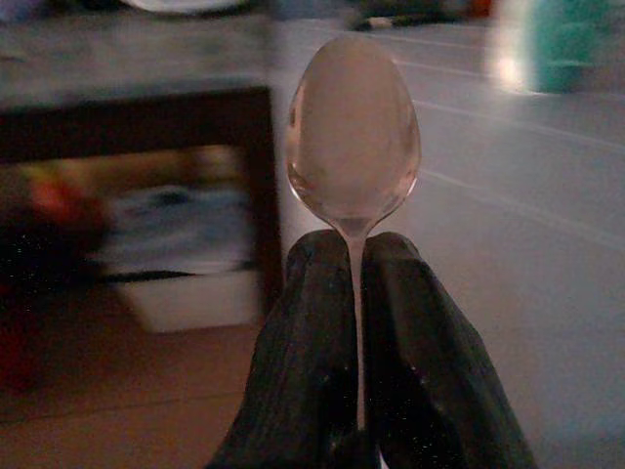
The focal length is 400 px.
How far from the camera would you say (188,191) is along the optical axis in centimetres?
99.4

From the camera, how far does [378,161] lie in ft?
0.379

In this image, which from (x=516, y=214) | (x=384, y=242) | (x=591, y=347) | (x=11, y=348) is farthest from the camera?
(x=11, y=348)

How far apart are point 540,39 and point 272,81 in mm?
255

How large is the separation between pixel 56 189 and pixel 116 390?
0.513 meters

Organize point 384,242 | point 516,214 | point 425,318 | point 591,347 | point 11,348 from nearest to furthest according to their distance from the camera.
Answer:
point 425,318 → point 384,242 → point 591,347 → point 516,214 → point 11,348

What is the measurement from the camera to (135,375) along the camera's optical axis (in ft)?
3.025

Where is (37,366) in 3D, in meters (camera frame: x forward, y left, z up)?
(0.949, 0.669, -0.338)

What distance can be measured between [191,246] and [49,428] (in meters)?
0.489

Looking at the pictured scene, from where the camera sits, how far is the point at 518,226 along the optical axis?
0.192 metres

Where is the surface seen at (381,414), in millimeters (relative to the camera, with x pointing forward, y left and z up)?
(66, -11, -31)

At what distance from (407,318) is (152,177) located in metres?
0.997

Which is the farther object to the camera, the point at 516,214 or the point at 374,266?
the point at 516,214

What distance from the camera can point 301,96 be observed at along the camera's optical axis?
120mm

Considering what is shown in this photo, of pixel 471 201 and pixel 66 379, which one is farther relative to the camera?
pixel 66 379

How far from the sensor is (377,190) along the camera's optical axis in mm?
114

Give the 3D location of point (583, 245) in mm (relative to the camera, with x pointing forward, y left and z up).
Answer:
(178, -123, -8)

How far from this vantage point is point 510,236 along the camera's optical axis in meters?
0.185

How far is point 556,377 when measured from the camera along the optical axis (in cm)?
12.3

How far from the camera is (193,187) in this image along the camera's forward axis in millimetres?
985

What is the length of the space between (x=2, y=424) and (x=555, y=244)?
1.117 metres

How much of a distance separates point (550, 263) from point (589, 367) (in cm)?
5.4

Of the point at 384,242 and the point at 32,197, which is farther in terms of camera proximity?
the point at 32,197
